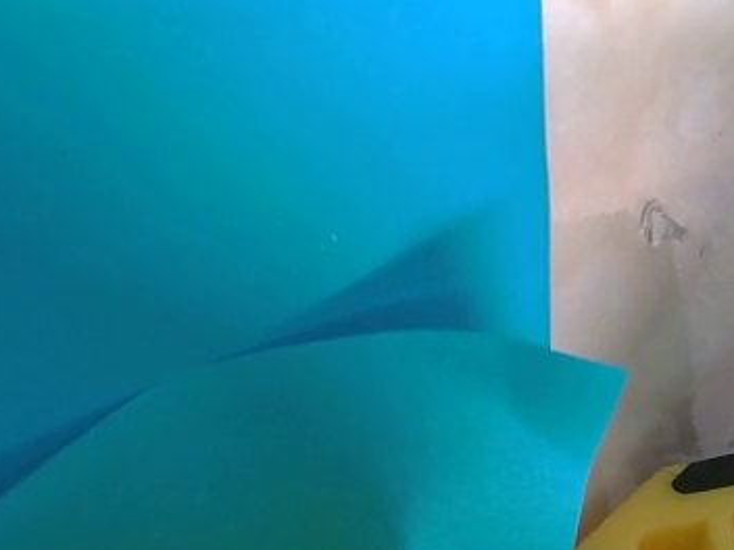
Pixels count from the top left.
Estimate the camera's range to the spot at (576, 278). Approximately 0.104 m
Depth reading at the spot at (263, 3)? Approximately 0.068 m
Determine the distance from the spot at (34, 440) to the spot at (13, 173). Approximately 0.022 m
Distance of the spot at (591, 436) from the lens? Approximately 0.109 m
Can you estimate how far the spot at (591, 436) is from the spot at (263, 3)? Approximately 0.071 m
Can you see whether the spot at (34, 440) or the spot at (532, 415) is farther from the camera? The spot at (532, 415)
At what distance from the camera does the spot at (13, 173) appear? Approximately 0.060 m
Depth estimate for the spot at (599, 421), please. Approximately 0.110 m
